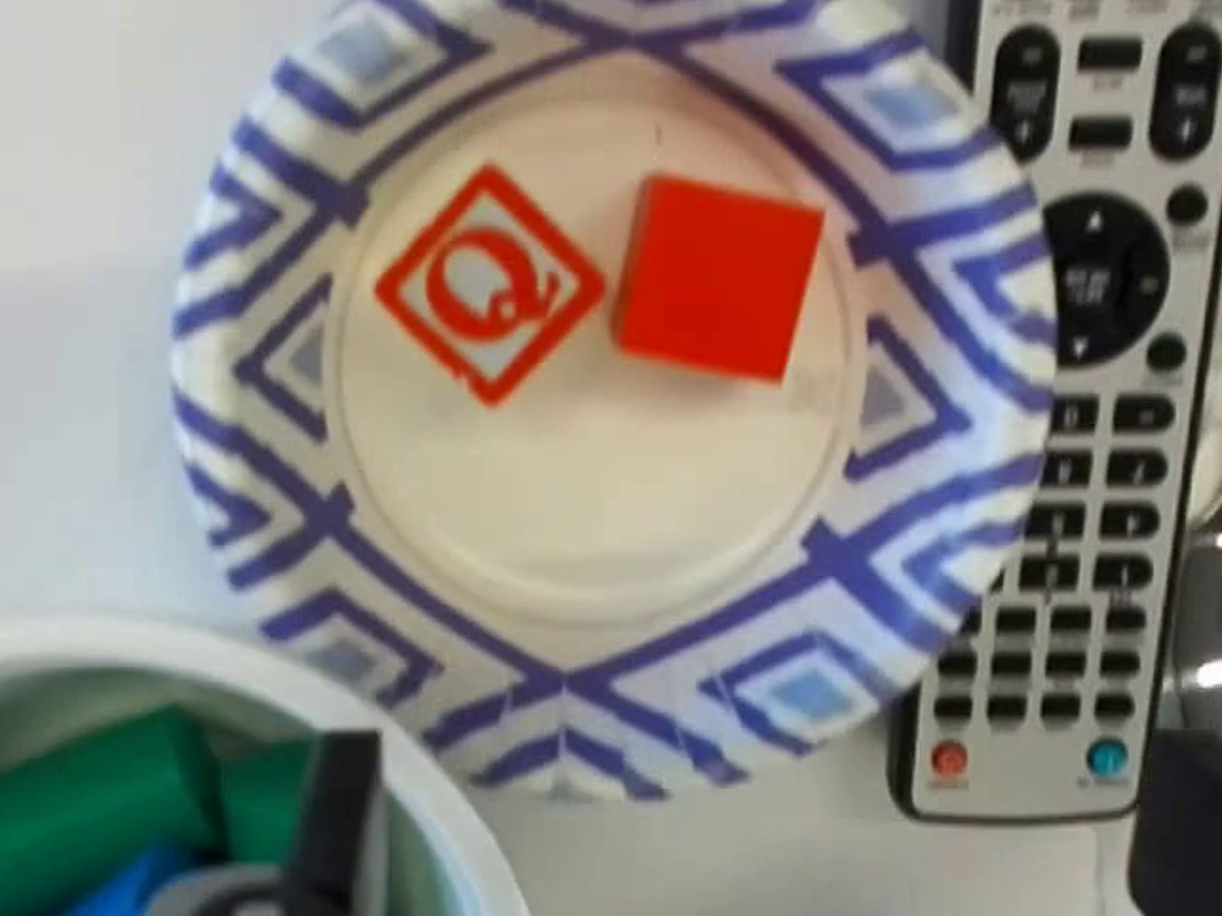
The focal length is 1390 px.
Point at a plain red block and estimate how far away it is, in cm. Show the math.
Location: (723, 280)
Edges: (694, 372), (737, 189)
Size in the image = √((737 − 694)² + (372 − 189)²) = 188 px
Actual size ≈ 3.2 cm
Depth = focal length × actual size / size in the image = 1390 × 3.2 / 188 = 23.7 cm
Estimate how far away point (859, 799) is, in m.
0.29
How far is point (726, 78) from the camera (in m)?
0.24
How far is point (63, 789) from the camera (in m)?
0.25
